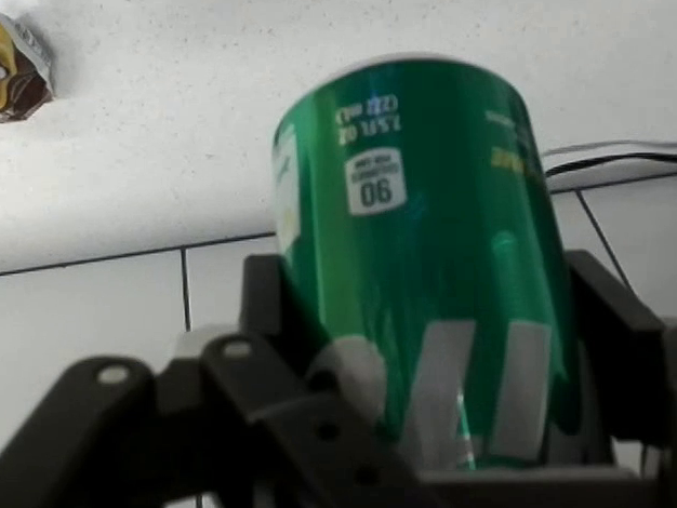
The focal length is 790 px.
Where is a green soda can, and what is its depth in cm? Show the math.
Location: (417, 231)
Edges: (296, 304), (561, 245)
Span in the image = sqrt((561 - 296)**2 + (304 - 245)**2) = 271 px
Actual span ~ 4.9 cm
Depth = focal length * actual span / span in the image = 790 * 4.9 / 271 = 14.3 cm
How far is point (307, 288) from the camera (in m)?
0.141
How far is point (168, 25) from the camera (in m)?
0.599
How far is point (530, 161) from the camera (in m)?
0.151
